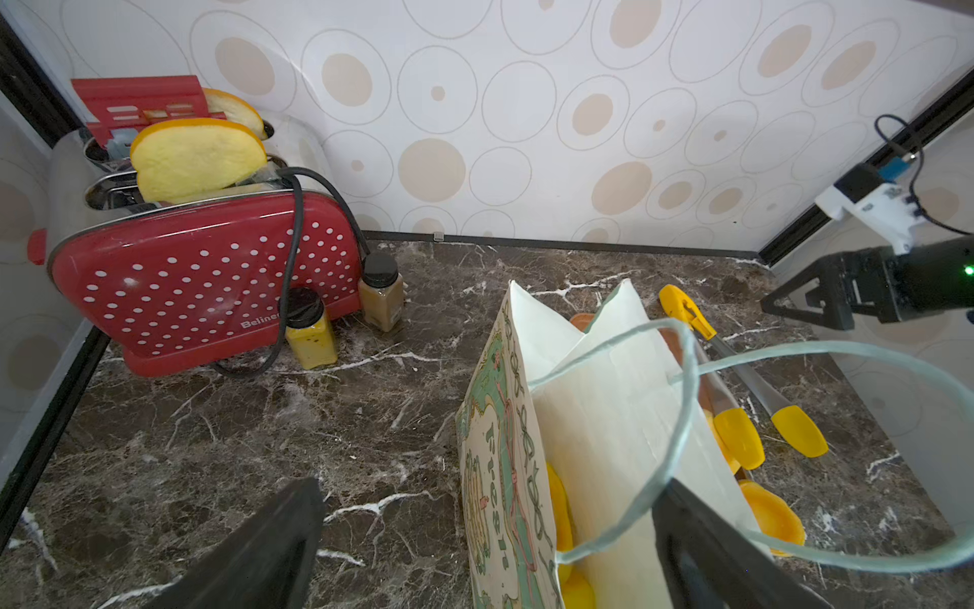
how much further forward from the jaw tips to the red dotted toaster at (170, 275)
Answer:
22.2 centimetres.
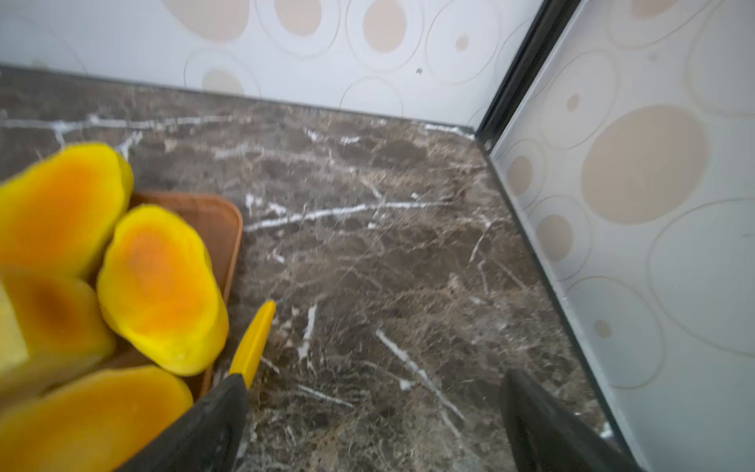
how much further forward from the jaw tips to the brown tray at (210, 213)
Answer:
16.1 centimetres.
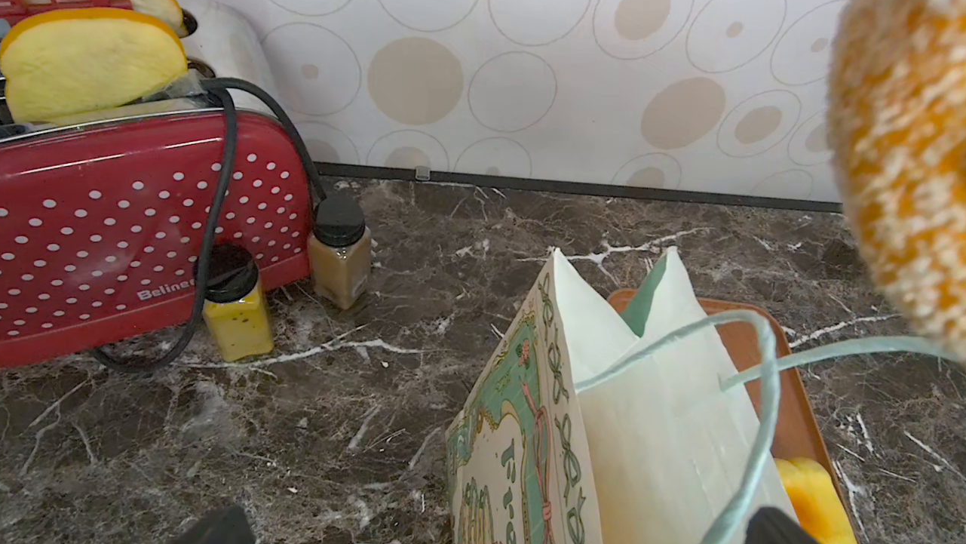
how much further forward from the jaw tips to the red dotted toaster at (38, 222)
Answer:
23.1 centimetres.
